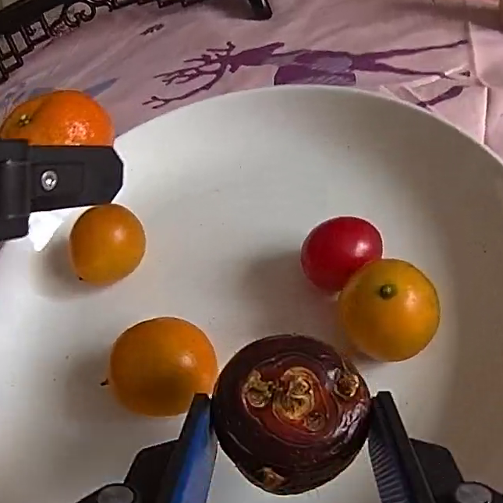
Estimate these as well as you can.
<question>Toward the dark brown mangosteen, does the red cherry tomato seen at [340, 250] need to move up or down in the image?
1. down 2. up</question>
<answer>1</answer>
<question>Does the dark brown mangosteen stay within the width that fits between gripper fingers opened to 0.018 m?
1. No 2. Yes</question>
<answer>1</answer>
<question>Would a robot that picked up the dark brown mangosteen and carried it to the red cherry tomato seen at [340, 250] need to move it farther from the camera or closer to the camera?
1. closer 2. farther</question>
<answer>2</answer>
